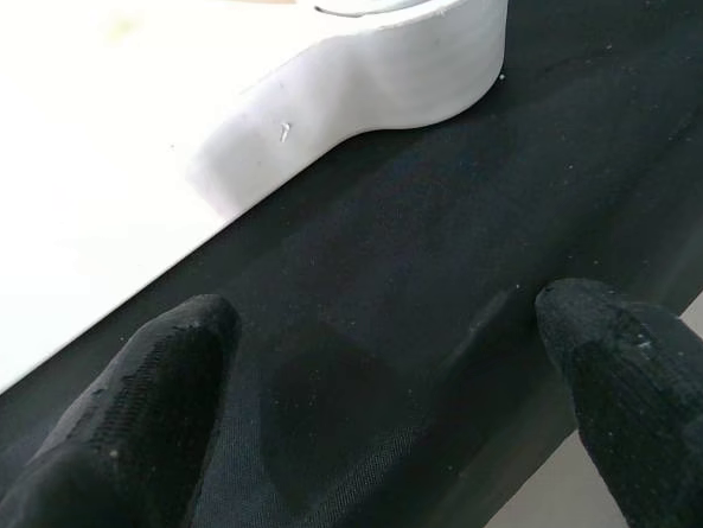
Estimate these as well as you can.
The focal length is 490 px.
[INFO] pixel (490, 215) depth estimate: 5 inches
[INFO] pixel (619, 328) depth value: 3 inches
[INFO] pixel (669, 171) z distance from camera: 5 inches
[INFO] camera depth of pixel (473, 440): 4 inches
